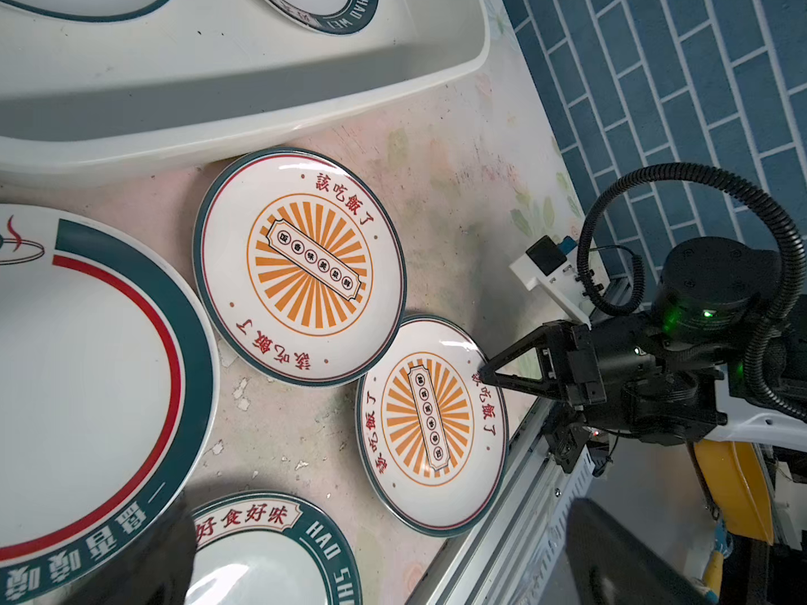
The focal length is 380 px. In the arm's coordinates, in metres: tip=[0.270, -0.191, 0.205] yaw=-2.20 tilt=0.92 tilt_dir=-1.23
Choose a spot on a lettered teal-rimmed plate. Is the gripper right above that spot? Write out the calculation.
Lettered teal-rimmed plate: pixel (275, 552)
Where the gripper would land: (200, 450)
Error right in the image ≈ 0.057 m
Error up in the image ≈ -0.066 m
Image right, in the arm's axes = (cos(yaw), sin(yaw)) = (cos(-2.20), sin(-2.20)) = (-0.589, -0.808)
Image up, in the arm's axes = (-sin(yaw), cos(yaw)) = (0.808, -0.589)
Move = error right * image right + error up * image up = 0.057 * (-0.589, -0.808) + (-0.066) * (0.808, -0.589) = (-0.087, -0.007) m
Target = tip + move = (0.270, -0.191) + (-0.087, -0.007) = (0.183, -0.198) m
Distance to move = sqrt((-0.087)^2 + (-0.007)^2) = 0.087 m
Lined up (within 0.02 m)? 0.087 >= 0.02, so no
